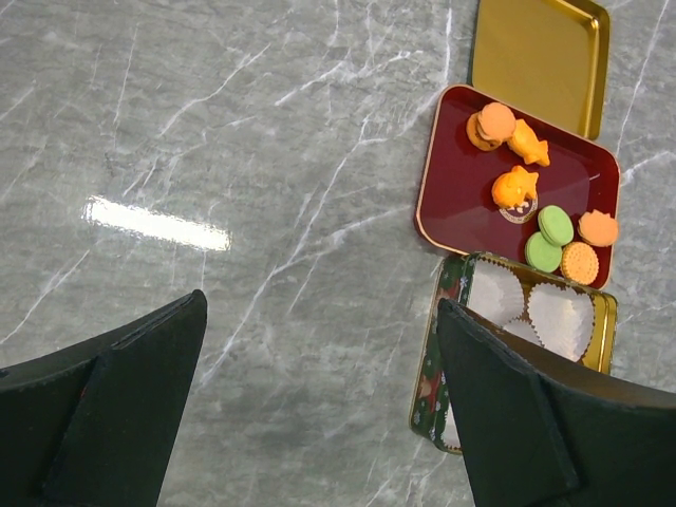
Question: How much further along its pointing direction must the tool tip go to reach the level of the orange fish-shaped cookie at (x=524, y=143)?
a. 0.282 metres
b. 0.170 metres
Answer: a

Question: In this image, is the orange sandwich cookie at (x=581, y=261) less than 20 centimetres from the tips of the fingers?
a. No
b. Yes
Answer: a

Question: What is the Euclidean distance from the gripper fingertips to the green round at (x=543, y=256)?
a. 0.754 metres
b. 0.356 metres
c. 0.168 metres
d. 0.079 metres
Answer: b

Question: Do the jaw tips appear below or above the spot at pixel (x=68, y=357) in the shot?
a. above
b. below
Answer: a

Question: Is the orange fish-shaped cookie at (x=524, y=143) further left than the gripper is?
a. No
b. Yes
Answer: a

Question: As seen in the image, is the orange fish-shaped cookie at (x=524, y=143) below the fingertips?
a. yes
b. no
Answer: b

